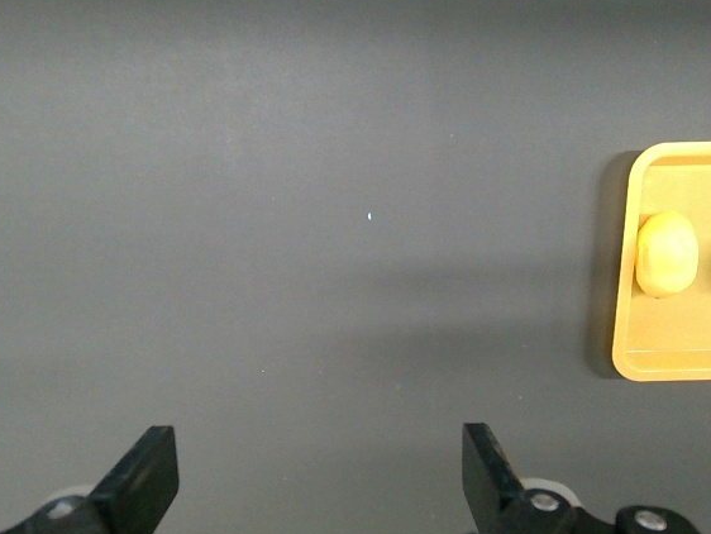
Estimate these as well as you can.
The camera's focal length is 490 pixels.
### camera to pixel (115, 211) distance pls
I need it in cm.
53.4 cm

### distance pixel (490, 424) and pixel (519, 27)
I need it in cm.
44.5 cm

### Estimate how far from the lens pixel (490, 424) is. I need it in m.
0.592 m

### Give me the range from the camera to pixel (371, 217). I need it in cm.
53.8 cm

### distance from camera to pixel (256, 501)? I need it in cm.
61.0 cm

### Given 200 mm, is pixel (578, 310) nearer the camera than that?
no

